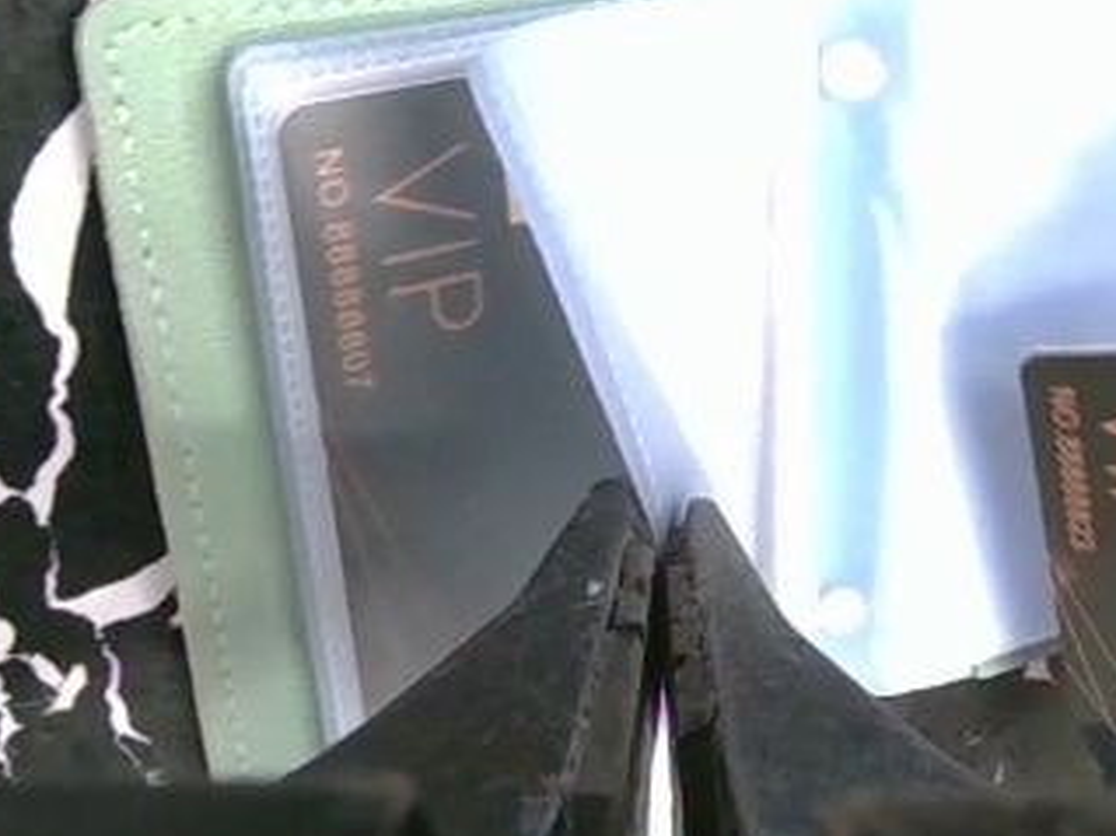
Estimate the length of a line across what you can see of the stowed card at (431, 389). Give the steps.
Actual span ≈ 2.8 cm
Opposite edges: (321, 407), (584, 366)
Apparent span = √((584 - 321)² + (407 - 366)²) = 266 px
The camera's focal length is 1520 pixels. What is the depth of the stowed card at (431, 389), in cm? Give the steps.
Depth = focal length × actual span / apparent span = 1520 × 2.8 / 266 = 16.0 cm
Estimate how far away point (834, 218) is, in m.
0.174
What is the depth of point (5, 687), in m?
0.161
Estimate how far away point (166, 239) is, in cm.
14.8
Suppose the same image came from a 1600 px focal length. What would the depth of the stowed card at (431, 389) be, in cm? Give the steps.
Depth = focal length × actual span / apparent span = 1600 × 2.8 / 266 = 16.8 cm
